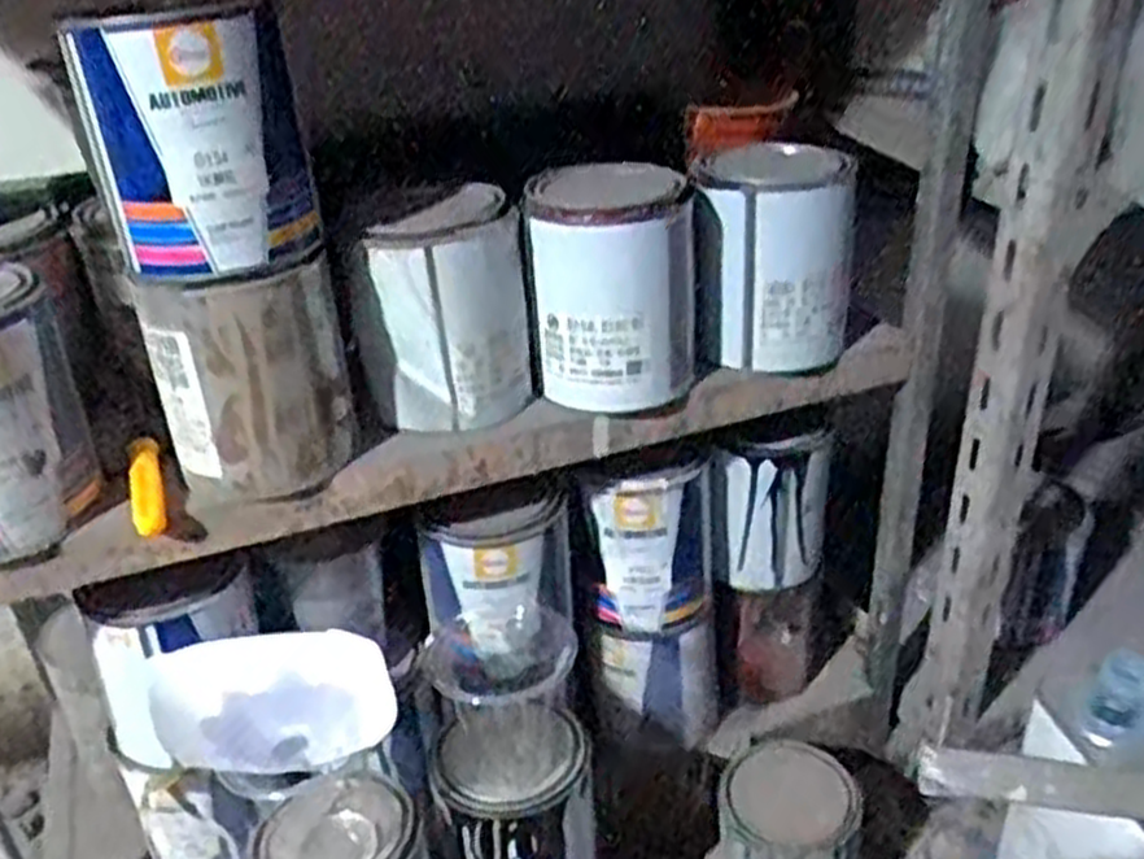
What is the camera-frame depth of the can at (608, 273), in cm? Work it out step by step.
Edges: (608, 162), (608, 414)
True size across the line of sight ≈ 16.0 cm
Size in pixels = 414 - 162 = 252 px
Focal length ≈ 1030 px
Depth = focal length * true size / size in pixels = 1030 * 16.0 / 252 = 65.4 cm
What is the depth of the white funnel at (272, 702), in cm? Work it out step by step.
Edges: (149, 713), (395, 693)
True size across the line of sight ≈ 13.9 cm
Size in pixels = sqrt((395 - 149)^2 + (713 - 693)^2) = 247 px
Depth = focal length * true size / size in pixels = 1030 * 13.9 / 247 = 58.0 cm
